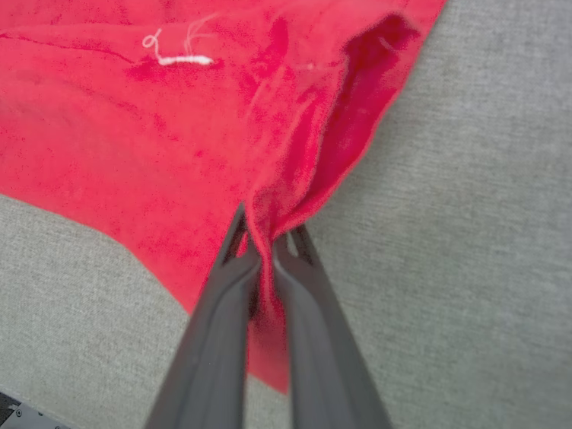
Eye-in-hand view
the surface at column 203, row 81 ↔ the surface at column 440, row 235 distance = 11.9 centimetres
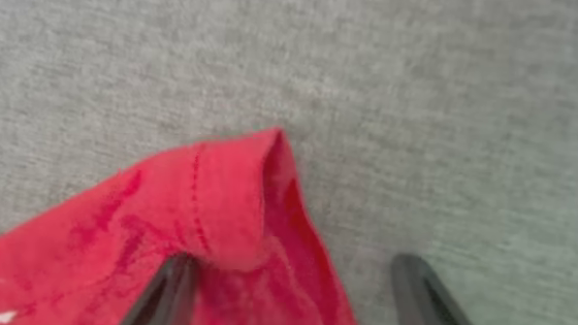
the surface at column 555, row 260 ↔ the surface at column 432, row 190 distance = 2.7 centimetres
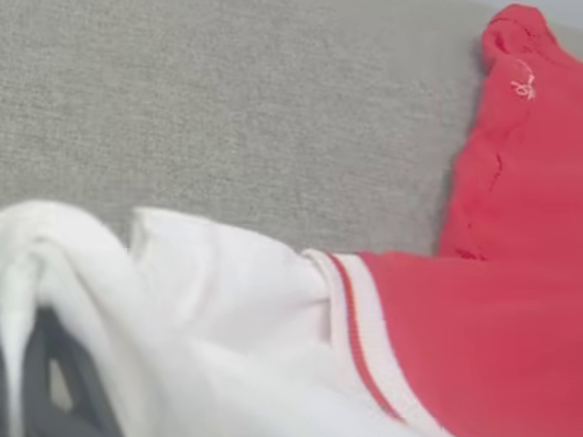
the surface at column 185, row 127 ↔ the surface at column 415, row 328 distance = 10.6 centimetres
